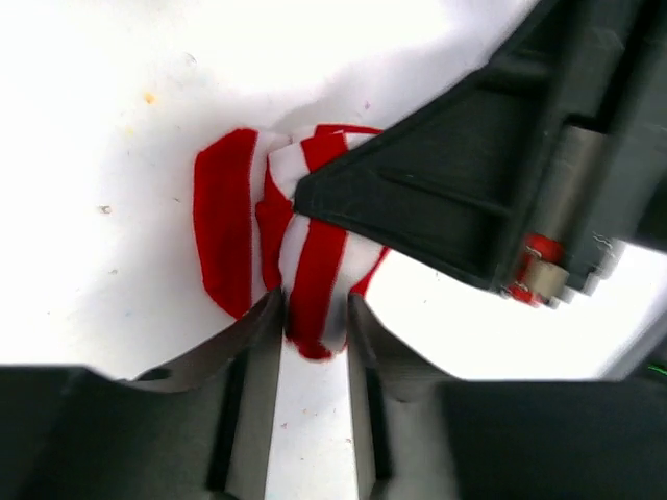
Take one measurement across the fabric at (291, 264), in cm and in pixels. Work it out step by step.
Physical size ≈ 8.8 cm
Endpoints: (285, 135), (296, 345)
Size in the image = √((296 - 285)² + (345 - 135)²) = 210 px
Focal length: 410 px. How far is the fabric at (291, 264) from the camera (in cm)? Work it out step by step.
Distance = focal length × physical size / size in the image = 410 × 8.8 / 210 = 17.2 cm
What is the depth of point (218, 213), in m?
0.160
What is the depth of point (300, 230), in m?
0.155
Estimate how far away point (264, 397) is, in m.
0.123
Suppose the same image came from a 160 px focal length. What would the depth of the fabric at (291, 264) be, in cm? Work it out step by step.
Distance = focal length × physical size / size in the image = 160 × 8.8 / 210 = 6.7 cm
